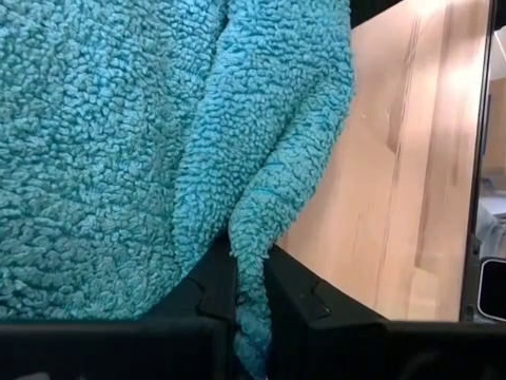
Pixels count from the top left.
**which direction should the robot hand go, and how much, to face the looped-pile teal microfiber towel at (105, 128) straight on
Tell me briefly.**
Approximately 4.2 cm left and 4.0 cm up.

